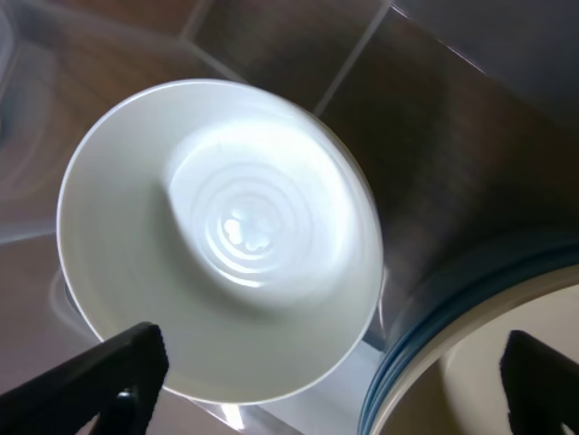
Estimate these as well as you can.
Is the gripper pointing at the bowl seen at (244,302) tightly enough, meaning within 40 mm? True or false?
False.

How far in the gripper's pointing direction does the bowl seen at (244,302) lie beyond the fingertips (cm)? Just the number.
7.9

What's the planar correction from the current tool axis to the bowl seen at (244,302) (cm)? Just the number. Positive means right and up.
(-4.0, -4.3)

